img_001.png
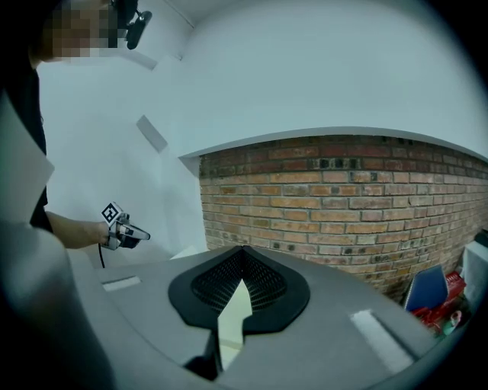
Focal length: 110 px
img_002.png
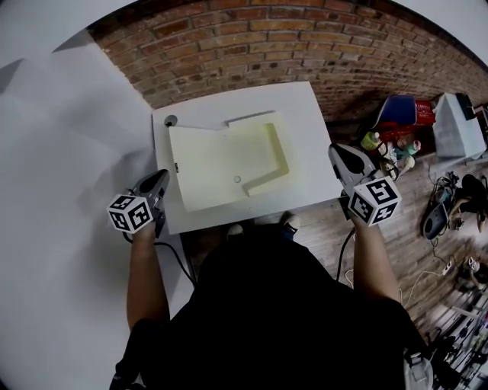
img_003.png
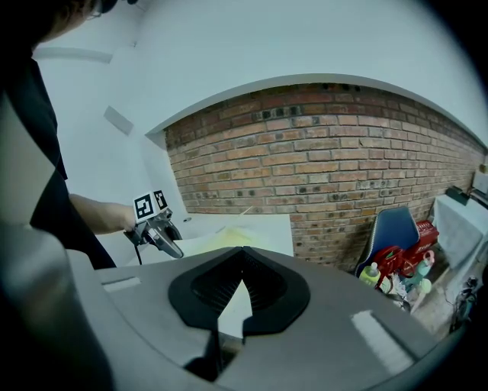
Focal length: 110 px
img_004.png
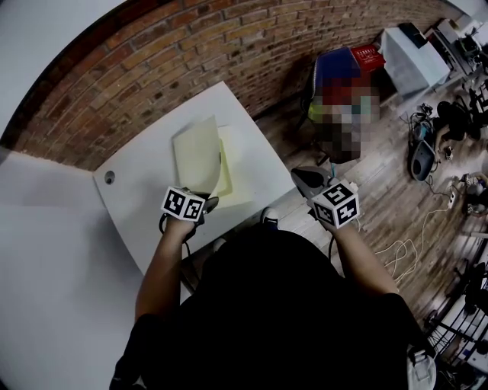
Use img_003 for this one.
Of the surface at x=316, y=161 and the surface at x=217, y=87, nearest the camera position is the surface at x=217, y=87.
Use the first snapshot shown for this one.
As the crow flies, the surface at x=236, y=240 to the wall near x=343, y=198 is 62 centimetres.
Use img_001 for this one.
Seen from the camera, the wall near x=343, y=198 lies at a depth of 41 centimetres.
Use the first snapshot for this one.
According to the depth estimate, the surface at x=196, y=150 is 54 centimetres from the camera.
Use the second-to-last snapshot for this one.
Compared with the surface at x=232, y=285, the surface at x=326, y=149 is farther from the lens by 40 centimetres.
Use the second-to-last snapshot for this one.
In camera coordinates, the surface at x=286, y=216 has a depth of 65 centimetres.
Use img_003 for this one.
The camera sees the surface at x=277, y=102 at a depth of 47 centimetres.
